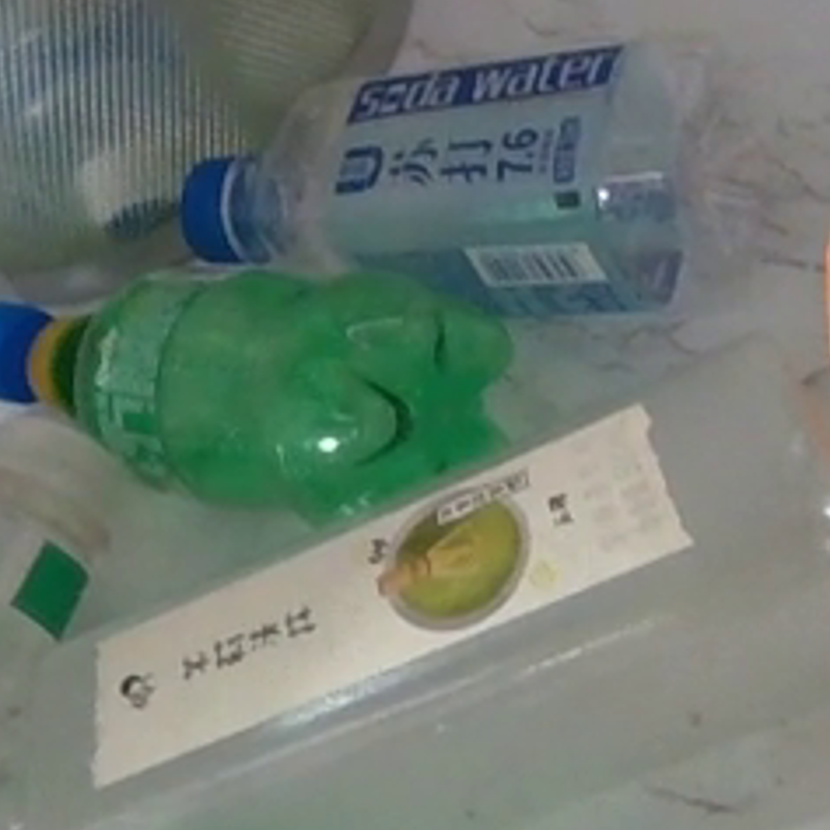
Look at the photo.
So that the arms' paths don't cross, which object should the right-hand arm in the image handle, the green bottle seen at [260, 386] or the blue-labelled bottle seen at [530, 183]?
the blue-labelled bottle
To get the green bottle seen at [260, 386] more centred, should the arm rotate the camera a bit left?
yes
